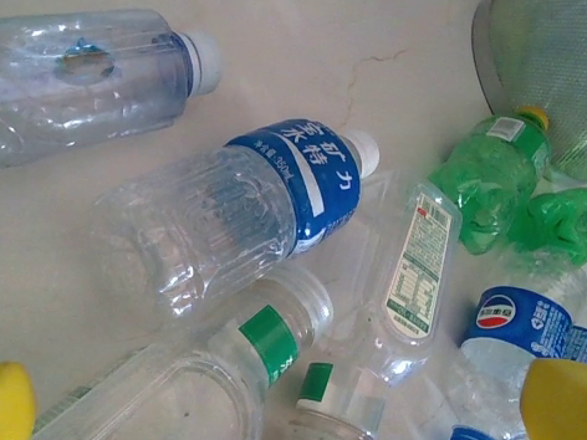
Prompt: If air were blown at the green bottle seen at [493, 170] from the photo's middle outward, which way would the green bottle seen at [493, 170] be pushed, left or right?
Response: right

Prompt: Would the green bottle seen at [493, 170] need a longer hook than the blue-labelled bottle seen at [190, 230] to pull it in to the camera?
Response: yes

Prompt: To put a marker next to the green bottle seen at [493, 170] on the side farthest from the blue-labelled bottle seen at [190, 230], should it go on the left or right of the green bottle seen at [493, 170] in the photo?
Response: right

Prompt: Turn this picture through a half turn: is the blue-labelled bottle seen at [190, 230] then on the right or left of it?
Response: right

